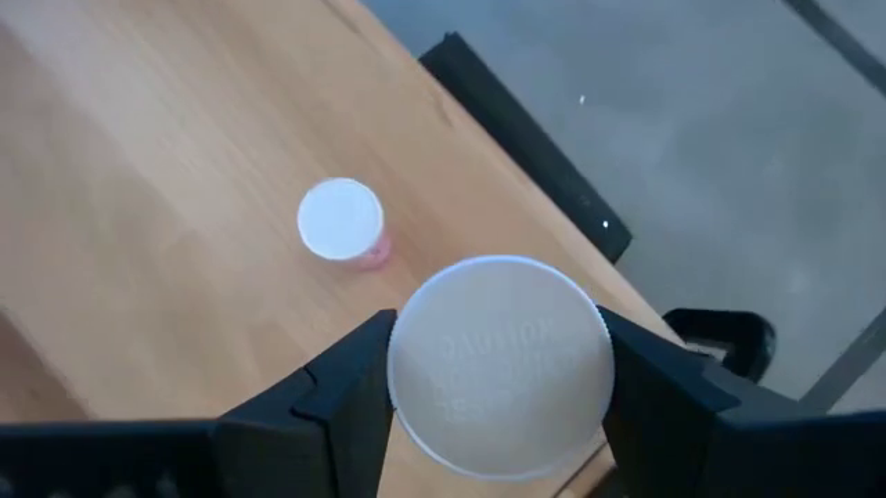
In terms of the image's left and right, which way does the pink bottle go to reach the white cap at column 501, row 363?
right
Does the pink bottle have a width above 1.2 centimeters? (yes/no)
yes
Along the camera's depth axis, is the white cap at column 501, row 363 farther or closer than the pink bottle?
closer
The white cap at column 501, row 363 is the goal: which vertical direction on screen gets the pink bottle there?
down
